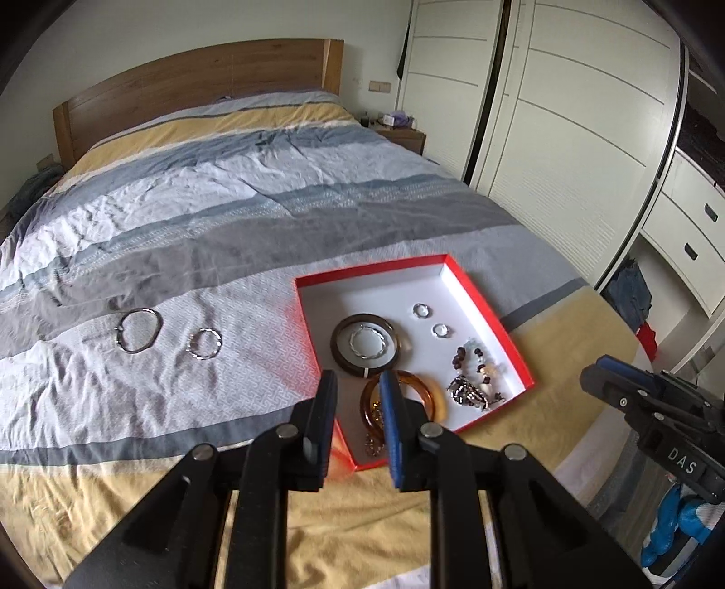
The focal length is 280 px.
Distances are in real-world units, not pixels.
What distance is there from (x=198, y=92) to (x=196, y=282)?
4.893 ft

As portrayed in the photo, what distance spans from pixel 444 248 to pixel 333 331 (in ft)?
0.794

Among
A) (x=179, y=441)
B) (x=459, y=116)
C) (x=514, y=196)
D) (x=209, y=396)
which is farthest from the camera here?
(x=459, y=116)

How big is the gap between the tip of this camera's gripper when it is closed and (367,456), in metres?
0.127

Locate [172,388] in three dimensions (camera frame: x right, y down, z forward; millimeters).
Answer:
(-192, 86, 232)

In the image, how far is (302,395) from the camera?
247mm

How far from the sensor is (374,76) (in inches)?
56.18

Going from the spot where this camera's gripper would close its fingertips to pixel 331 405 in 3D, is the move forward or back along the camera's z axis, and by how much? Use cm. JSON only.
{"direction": "back", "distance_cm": 3.9}

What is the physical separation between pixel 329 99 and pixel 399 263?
1.324m

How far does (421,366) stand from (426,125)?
5.786ft

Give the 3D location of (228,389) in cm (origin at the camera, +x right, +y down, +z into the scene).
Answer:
(-12.8, 8.3, 24.2)

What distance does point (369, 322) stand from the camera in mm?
314

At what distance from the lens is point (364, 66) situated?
1346 millimetres

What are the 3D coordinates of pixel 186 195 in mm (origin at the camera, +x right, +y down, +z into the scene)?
(-397, -253, 514)

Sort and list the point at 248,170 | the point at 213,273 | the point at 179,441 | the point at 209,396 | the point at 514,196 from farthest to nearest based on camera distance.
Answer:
the point at 514,196
the point at 248,170
the point at 213,273
the point at 209,396
the point at 179,441

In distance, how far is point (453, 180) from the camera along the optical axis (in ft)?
2.233

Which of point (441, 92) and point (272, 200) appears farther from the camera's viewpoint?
point (441, 92)

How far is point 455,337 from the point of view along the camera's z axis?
0.315 meters

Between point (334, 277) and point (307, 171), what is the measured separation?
43.2cm

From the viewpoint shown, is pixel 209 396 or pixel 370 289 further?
pixel 370 289

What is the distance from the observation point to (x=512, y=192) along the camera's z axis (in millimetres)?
1138

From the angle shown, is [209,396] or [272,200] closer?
[209,396]

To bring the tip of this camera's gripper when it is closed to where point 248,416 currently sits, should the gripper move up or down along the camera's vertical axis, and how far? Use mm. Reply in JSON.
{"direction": "down", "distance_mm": 68}

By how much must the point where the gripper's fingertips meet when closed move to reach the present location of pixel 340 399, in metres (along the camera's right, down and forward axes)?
(-0.017, 0.054, 0.120)

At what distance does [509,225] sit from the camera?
52.8 centimetres

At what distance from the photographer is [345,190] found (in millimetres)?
548

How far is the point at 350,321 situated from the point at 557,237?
1.169m
